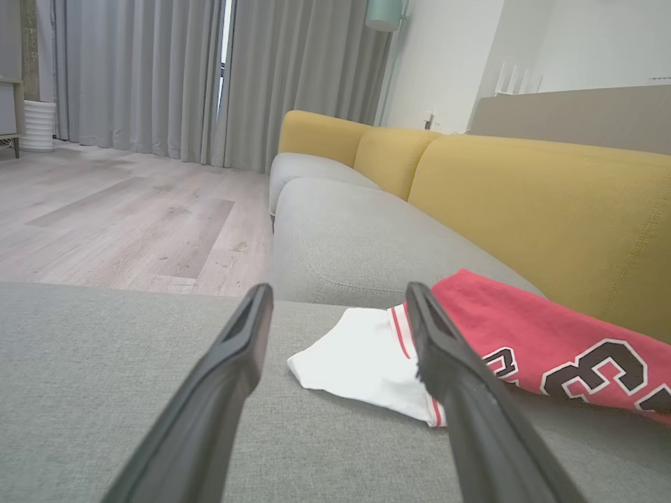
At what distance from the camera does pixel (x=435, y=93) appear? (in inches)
I'd estimate 88.5 inches.
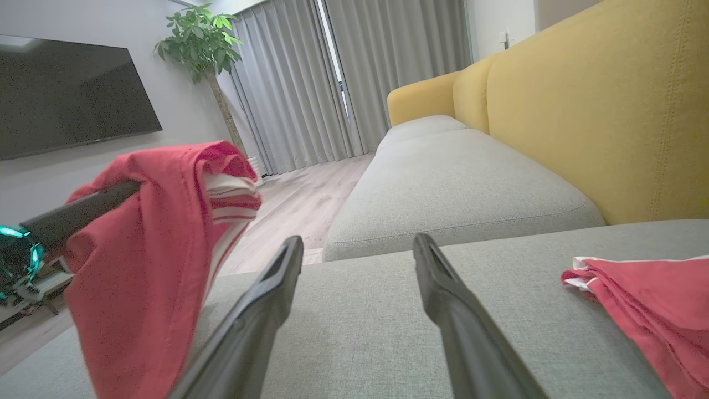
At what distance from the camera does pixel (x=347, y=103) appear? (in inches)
I'd estimate 134.8 inches.
